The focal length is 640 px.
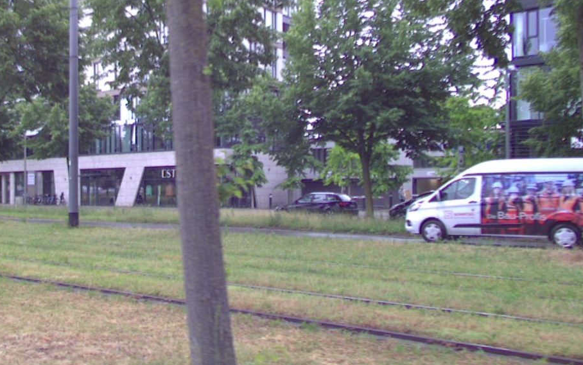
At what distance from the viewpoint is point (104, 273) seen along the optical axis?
32.1 feet

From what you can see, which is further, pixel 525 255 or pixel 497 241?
pixel 497 241

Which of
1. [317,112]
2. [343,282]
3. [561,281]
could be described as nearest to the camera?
[343,282]

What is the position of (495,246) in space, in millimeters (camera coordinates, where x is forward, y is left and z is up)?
(14450, -4223, -1298)

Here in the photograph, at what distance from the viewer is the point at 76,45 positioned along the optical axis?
67.9 feet

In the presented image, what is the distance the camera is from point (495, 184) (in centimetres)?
1846

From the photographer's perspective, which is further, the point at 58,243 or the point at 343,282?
the point at 58,243

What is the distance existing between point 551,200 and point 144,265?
1123cm

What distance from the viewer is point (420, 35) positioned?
2607 cm

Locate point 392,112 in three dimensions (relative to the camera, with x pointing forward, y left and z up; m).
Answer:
(27.83, -4.11, 2.85)

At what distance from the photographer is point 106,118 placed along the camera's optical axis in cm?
3806

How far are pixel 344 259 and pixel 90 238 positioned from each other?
837 cm

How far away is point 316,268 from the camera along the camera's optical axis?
1063 cm

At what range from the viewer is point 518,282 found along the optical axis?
935 centimetres

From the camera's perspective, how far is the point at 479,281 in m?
9.53

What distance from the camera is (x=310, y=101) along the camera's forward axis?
2909cm

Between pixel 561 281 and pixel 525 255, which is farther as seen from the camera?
pixel 525 255

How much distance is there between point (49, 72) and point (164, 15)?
21.9 meters

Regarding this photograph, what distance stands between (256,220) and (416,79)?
8.10 meters

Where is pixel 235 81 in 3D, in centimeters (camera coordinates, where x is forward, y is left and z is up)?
(1711, 152, 262)

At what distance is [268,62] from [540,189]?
8.10 metres

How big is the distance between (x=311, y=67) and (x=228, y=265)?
16798 millimetres

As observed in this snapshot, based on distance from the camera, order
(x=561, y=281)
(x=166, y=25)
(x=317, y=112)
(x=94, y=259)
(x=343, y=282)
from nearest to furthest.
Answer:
(x=166, y=25) < (x=343, y=282) < (x=561, y=281) < (x=94, y=259) < (x=317, y=112)
